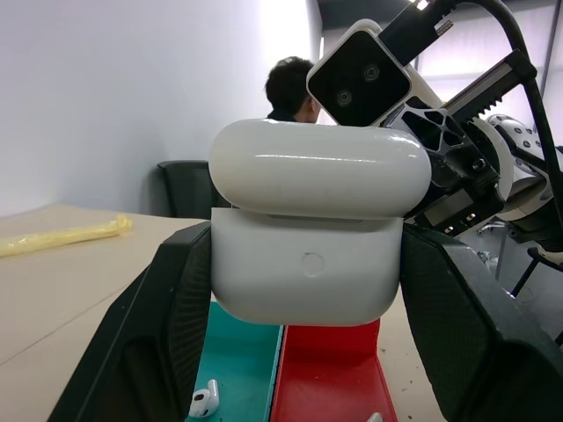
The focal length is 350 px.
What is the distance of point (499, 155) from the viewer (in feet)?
0.520

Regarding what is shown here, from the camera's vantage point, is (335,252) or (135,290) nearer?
(135,290)

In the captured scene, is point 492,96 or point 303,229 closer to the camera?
point 303,229

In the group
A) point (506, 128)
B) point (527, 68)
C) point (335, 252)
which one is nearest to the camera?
point (335, 252)

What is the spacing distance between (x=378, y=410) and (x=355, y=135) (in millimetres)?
214

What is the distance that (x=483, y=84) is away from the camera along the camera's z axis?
0.437ft

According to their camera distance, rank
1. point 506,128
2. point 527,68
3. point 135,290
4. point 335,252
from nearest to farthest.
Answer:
point 135,290 → point 335,252 → point 527,68 → point 506,128

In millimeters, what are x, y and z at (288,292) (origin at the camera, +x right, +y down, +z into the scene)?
(2, 20, 87)

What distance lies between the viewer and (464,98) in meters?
0.137

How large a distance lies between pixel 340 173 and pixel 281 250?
0.024 metres

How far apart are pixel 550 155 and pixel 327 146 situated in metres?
0.125

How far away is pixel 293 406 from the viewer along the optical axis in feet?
0.755

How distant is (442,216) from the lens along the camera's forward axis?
135 mm

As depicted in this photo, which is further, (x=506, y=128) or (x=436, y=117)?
(x=506, y=128)

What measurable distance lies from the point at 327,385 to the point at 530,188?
19.8cm

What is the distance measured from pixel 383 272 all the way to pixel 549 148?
0.374ft

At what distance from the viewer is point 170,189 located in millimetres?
1097

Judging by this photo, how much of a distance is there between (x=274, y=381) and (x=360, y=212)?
15.9cm

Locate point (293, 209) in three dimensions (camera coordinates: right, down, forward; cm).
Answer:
(0.3, -0.1, 8.3)

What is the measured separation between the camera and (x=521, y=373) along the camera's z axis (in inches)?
2.41

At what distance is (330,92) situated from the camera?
0.181m

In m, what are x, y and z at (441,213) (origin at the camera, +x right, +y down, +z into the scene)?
(0.063, 0.000, 0.134)

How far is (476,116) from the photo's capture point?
0.138 m
